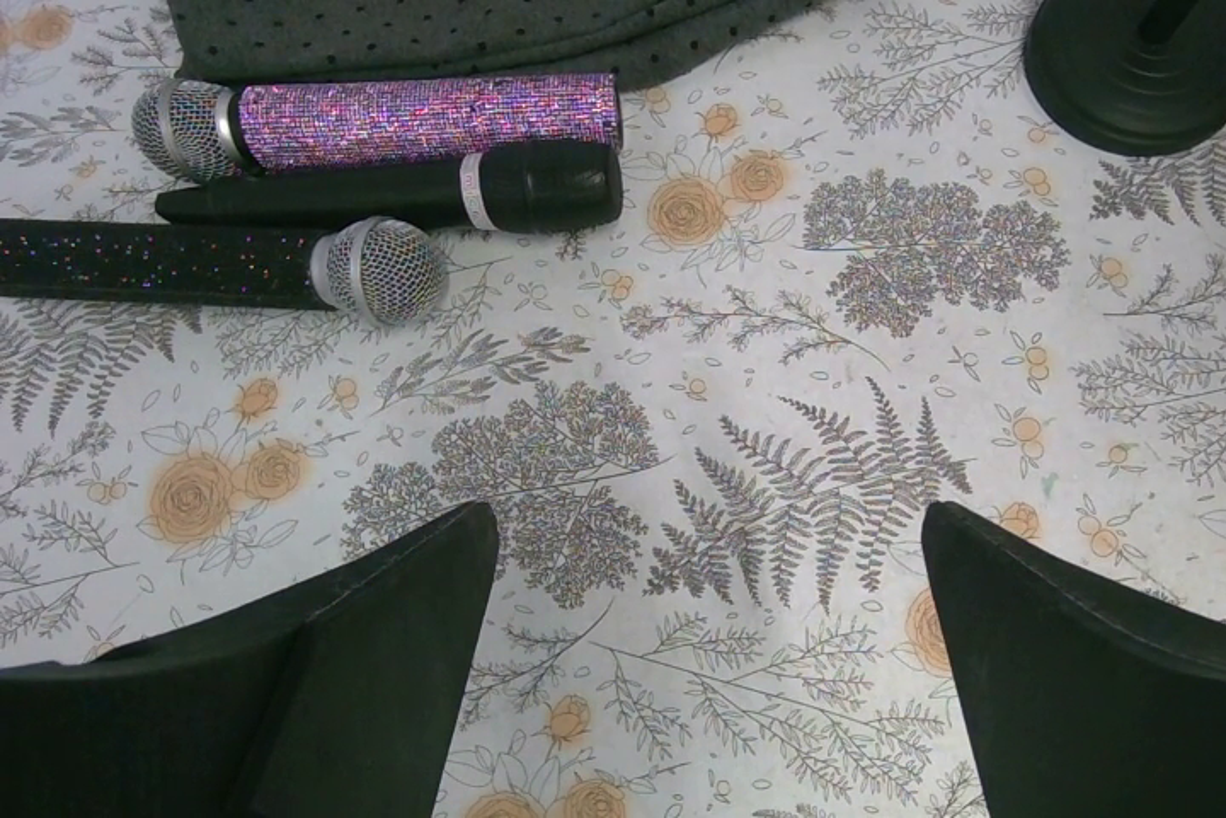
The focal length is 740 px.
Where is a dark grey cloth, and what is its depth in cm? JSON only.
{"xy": [252, 41], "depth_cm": 37.0}
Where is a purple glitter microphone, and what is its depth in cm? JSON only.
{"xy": [218, 132], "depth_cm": 35.1}
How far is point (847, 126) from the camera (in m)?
0.383
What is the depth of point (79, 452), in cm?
36.0
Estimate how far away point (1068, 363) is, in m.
0.349
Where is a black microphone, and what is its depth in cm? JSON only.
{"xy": [538, 186], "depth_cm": 33.7}
